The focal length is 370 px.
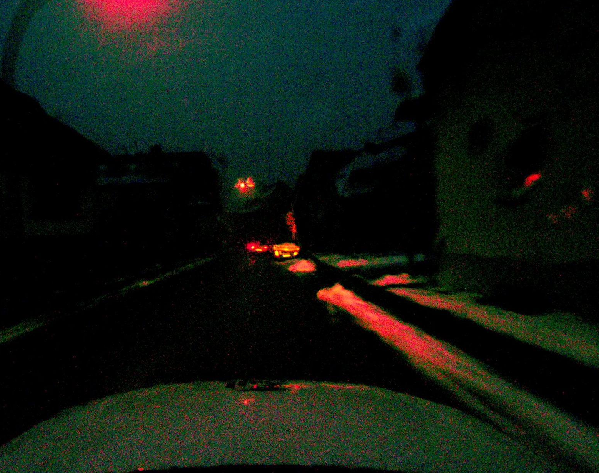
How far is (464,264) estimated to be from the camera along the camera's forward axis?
8976 millimetres

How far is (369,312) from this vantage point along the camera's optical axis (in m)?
7.03

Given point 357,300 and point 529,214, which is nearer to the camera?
point 529,214

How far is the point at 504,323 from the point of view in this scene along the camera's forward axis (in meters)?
5.90

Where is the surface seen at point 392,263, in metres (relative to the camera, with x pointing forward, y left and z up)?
(17.60, -4.02, -1.22)

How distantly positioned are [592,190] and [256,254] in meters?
28.5

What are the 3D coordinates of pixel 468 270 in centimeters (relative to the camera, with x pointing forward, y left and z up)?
(887, -365, -76)

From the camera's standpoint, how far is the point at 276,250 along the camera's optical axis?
24.8 metres

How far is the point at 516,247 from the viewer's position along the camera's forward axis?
301 inches

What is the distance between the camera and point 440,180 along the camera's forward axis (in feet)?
31.3

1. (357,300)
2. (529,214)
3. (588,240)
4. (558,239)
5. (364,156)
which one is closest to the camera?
(588,240)

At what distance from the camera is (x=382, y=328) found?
239 inches

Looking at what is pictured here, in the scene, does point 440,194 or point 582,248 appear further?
point 440,194

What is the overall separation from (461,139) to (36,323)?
30.8ft

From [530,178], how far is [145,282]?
1064 centimetres

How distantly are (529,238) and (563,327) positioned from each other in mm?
2314

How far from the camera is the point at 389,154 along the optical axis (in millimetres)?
27352

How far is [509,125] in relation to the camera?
769cm

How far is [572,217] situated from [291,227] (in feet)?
138

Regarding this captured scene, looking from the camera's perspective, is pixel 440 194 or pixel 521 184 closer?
pixel 521 184

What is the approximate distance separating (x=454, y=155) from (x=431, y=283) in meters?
3.23

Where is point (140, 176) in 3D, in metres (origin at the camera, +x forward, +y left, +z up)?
(34.11, 15.43, 5.69)

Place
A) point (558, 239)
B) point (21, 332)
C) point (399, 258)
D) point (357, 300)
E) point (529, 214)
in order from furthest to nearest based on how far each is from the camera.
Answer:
point (399, 258) > point (357, 300) > point (529, 214) > point (558, 239) > point (21, 332)
